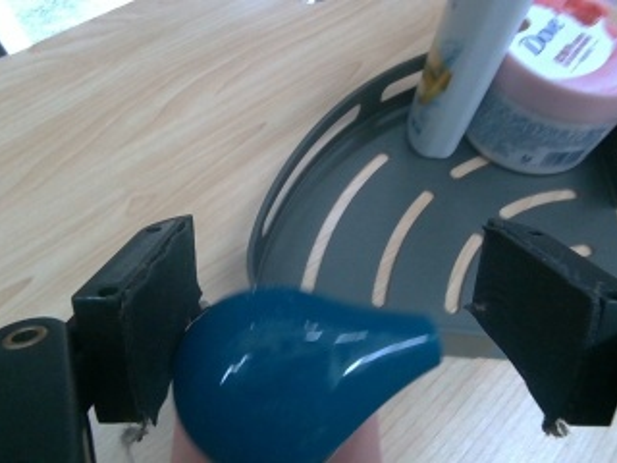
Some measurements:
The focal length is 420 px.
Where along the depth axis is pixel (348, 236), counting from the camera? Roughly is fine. 0.25 m.
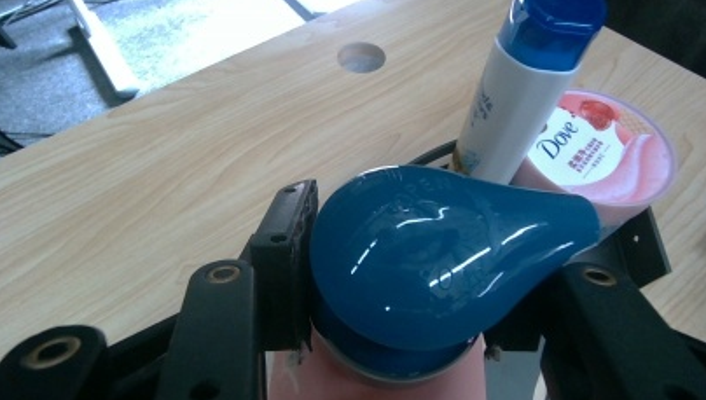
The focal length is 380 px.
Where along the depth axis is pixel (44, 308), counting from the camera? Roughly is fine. 0.25 m.
